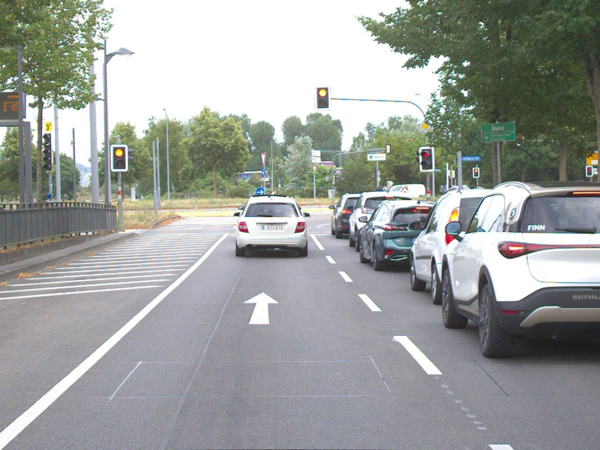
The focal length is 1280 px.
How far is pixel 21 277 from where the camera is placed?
2274 centimetres

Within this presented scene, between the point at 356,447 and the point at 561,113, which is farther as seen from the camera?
the point at 561,113

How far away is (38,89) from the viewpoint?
3103 cm

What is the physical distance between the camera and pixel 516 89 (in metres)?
30.7

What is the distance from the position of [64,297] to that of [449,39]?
14.9m

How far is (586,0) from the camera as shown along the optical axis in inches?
845

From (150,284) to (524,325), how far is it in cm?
1114

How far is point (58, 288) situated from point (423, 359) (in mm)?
10135

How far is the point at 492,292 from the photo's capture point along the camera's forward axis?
476 inches

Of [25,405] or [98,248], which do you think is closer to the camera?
[25,405]

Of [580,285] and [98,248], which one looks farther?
[98,248]

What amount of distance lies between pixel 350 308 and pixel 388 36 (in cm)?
1681

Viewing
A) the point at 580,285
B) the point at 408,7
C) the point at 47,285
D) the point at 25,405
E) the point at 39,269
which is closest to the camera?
the point at 25,405

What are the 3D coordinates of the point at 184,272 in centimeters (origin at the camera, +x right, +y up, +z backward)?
(-222, -89, -2459)

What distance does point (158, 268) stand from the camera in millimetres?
25922

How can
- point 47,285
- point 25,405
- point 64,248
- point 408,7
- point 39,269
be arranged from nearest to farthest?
point 25,405
point 47,285
point 39,269
point 64,248
point 408,7

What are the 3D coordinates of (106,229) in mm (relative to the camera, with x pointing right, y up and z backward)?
(-5855, -144, -38862)

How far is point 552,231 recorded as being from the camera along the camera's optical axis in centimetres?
1145

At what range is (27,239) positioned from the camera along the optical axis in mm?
26782

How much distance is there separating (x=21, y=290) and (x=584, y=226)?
10.9 m

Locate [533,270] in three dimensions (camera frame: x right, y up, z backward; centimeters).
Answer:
(205, -40, -1132)

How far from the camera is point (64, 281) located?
22.1 meters

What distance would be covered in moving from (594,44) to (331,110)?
91.9 ft
